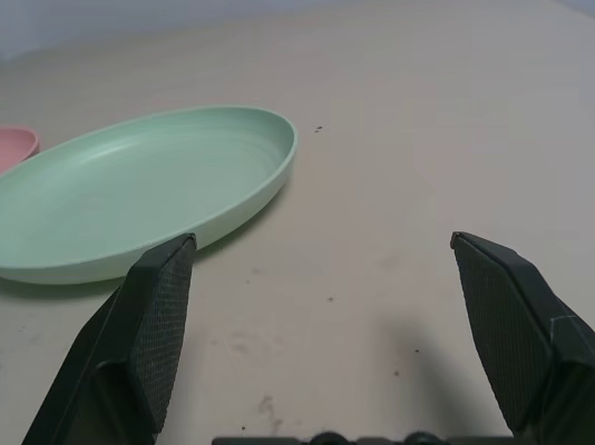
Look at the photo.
### I'd like the distance from the camera to the spot at 152,284. Answer in millimeters.
94 mm

### What depth does the camera see the spot at 476,265 at? Answer in millimeters.
110 mm

### Distance of the spot at 555,425 from the lens? Answer in millimeters.
81 mm

### What's the distance to the spot at 509,343 from the camera position? Answer in millimeters.
92 mm

### From the camera, how far is the spot at 503,299? Answer in millimeters.
96 mm

